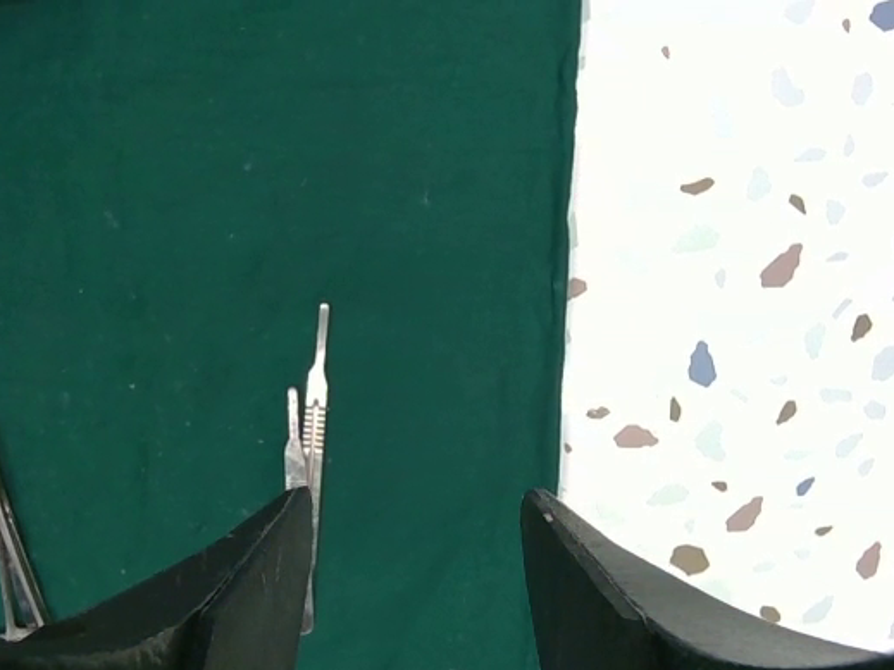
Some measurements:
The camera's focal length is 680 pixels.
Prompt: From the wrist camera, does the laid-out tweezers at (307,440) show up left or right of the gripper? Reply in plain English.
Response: Compared with the jaws, the laid-out tweezers at (307,440) is off to the left.

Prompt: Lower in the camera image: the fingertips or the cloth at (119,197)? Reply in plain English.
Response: The fingertips are lower in the camera image.

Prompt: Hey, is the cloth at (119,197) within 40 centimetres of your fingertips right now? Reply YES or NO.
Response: YES

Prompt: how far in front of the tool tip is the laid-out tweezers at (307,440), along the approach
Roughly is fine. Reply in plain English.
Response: In the gripper's forward direction, the gap from the tips to the laid-out tweezers at (307,440) measures 11 centimetres.

